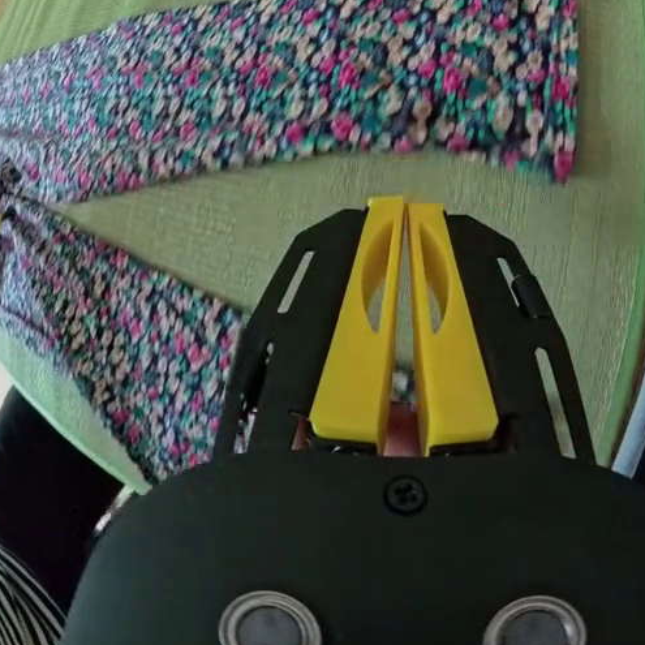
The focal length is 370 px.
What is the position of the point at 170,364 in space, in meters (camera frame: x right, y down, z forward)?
(-0.119, 0.037, 0.285)

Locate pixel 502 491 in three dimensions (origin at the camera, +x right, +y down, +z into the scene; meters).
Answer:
(0.025, 0.027, 0.050)

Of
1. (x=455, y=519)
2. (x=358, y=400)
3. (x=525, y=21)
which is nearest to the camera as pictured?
(x=455, y=519)

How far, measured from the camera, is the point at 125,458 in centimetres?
33.8

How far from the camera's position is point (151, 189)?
0.892 ft

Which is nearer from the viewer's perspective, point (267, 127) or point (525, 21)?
point (525, 21)

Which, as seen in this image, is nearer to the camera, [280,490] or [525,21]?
[280,490]

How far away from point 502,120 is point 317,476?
197mm

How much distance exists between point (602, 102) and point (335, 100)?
16.7 centimetres

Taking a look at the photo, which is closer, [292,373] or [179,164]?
[292,373]

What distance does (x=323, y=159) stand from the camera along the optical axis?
21.1 centimetres

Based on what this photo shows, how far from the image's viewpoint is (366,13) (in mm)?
176

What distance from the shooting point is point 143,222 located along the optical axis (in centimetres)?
28.0

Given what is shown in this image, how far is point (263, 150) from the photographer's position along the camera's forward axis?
0.224 meters

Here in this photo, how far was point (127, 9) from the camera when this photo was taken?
26.5 centimetres

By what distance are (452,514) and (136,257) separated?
30.5 centimetres

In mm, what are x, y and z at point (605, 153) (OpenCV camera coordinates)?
(159, -88, 149)

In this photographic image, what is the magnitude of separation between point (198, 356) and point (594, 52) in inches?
13.35

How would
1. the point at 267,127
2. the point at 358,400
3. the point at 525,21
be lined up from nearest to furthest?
the point at 358,400 → the point at 525,21 → the point at 267,127

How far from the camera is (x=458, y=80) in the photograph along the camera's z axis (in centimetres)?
16.5

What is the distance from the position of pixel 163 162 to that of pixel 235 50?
102 mm

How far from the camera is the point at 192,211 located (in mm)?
259

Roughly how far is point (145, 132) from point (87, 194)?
94mm
